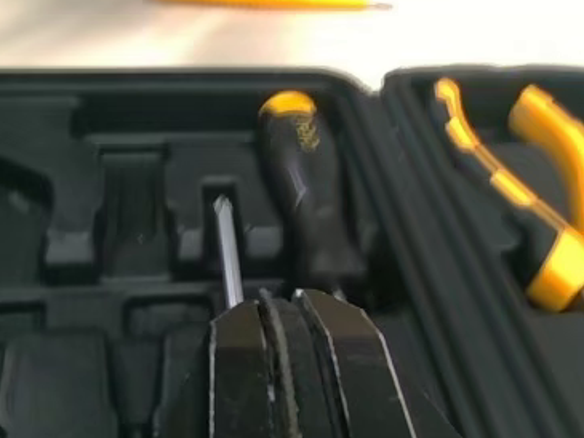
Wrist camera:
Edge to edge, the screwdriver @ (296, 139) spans 0.8 inches.
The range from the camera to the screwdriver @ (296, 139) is 7.9 inches.
